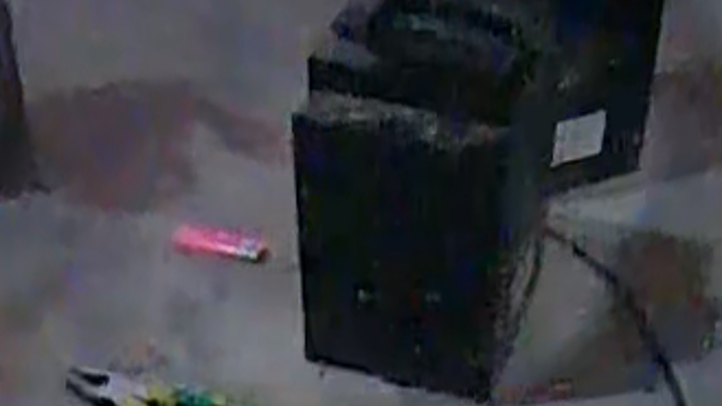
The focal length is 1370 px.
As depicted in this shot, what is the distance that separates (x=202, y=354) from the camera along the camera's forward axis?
4.080 feet

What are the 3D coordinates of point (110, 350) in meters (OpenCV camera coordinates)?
(-0.215, 0.127, 1.194)

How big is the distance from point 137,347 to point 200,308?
0.212 feet

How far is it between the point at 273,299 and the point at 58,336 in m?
0.186

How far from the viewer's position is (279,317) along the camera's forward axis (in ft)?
4.017

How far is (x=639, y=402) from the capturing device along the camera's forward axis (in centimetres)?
99.2

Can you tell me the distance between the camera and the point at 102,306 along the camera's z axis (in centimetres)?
117.3

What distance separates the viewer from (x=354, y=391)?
1.252m

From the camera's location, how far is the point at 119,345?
3.933 ft

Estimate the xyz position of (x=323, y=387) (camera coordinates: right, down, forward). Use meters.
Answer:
(-0.034, 0.168, 1.249)

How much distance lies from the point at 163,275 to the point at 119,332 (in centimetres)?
6.2

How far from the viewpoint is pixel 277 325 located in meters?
1.229

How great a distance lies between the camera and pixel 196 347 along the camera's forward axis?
1.229m

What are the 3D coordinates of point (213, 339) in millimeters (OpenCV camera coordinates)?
(-131, 122, 1234)

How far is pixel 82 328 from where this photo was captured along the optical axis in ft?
3.911
